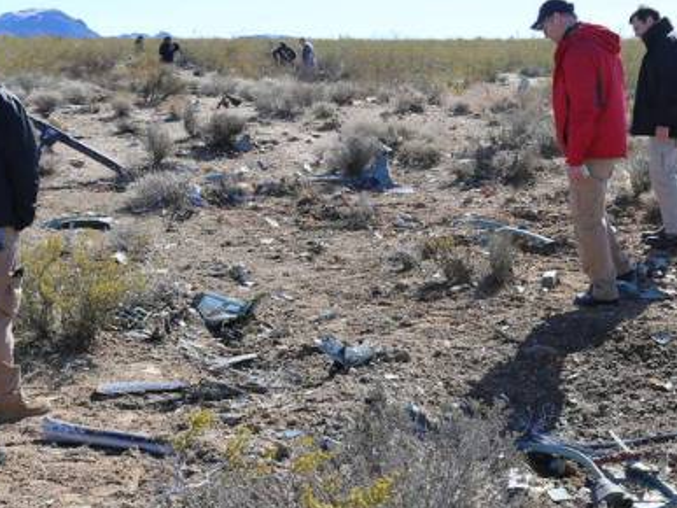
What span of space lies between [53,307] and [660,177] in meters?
4.70

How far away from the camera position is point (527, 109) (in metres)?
18.1

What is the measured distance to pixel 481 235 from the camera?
1073 centimetres

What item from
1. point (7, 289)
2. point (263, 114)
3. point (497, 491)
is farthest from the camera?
point (263, 114)

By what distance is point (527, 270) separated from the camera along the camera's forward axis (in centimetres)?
964

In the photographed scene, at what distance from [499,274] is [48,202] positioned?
584 cm

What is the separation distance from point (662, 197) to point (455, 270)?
1867 millimetres

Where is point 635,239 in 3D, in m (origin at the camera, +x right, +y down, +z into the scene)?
(2.52, -0.13, 10.48)

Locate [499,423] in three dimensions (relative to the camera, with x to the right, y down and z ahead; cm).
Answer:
(63, 66, 484)

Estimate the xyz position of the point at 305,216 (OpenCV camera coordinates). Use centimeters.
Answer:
(-31, -35, 1204)

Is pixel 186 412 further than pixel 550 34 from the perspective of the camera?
No

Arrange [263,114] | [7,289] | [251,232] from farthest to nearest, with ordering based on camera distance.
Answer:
[263,114]
[251,232]
[7,289]

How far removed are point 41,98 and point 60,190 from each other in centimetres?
726

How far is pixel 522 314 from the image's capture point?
330 inches

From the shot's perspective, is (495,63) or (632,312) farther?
(495,63)

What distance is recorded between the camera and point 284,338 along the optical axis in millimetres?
8282

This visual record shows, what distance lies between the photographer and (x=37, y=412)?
6.92 metres

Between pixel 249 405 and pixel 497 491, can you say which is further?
pixel 249 405

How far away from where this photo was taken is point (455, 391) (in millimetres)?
7127

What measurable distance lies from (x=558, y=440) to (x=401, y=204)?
645cm

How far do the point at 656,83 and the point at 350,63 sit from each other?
19.7 metres

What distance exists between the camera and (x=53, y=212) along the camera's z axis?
41.3 feet

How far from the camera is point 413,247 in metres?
10.2
